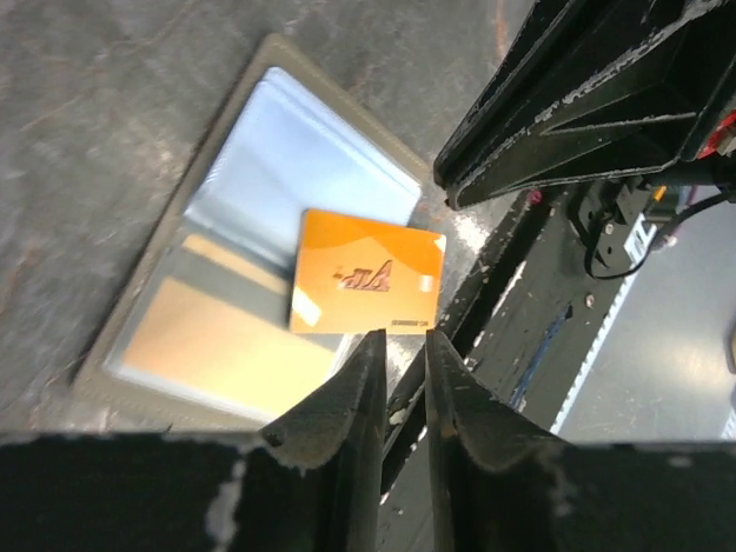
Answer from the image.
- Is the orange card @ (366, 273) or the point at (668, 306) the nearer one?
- the orange card @ (366, 273)
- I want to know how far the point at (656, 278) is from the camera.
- 437 mm
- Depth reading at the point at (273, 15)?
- 215 mm
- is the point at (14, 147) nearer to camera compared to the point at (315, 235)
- yep
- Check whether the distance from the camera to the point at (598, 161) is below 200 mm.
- yep
